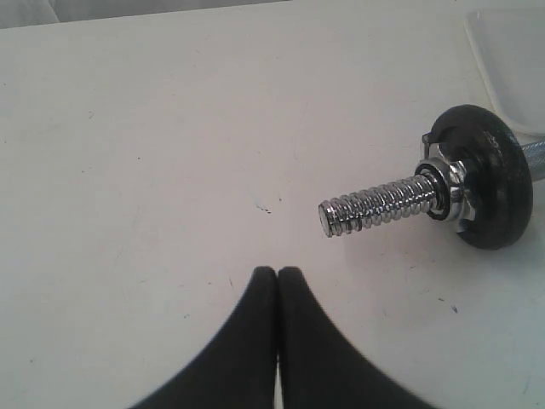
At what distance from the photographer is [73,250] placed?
1.042 feet

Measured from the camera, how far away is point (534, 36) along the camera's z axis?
0.477 meters

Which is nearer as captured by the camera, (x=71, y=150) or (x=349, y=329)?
(x=349, y=329)

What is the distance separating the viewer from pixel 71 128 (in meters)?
0.454

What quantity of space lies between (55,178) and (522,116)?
42.5cm

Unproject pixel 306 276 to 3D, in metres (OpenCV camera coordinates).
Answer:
(0.024, 0.060, 0.277)

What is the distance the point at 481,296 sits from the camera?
25.4cm

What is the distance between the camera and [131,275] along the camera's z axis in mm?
293

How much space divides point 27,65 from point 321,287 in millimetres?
547

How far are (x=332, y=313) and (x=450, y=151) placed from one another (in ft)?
0.405

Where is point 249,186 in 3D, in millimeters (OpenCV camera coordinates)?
(-18, 1, 352)

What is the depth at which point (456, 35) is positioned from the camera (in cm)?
50.8

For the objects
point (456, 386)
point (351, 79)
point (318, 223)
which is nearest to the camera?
point (456, 386)

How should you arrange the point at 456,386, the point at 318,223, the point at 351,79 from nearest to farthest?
the point at 456,386
the point at 318,223
the point at 351,79

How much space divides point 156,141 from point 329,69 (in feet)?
0.702

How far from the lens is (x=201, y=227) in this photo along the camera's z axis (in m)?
0.321

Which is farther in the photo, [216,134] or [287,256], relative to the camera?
[216,134]

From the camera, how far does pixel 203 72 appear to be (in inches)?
20.42

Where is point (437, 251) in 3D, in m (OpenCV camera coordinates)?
(0.111, 0.044, 0.282)

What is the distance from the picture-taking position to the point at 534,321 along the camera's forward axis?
0.239 m

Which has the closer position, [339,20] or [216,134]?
[216,134]

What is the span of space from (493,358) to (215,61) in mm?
439

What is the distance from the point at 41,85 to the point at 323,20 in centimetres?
38.3
